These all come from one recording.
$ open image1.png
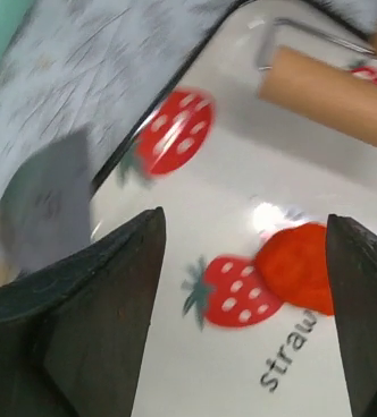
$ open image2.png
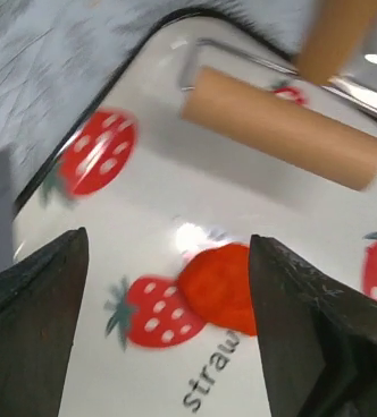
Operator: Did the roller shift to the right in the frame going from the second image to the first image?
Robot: Yes.
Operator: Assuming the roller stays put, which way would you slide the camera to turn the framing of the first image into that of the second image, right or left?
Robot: Right.
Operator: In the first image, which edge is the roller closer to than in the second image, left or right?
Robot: Right.
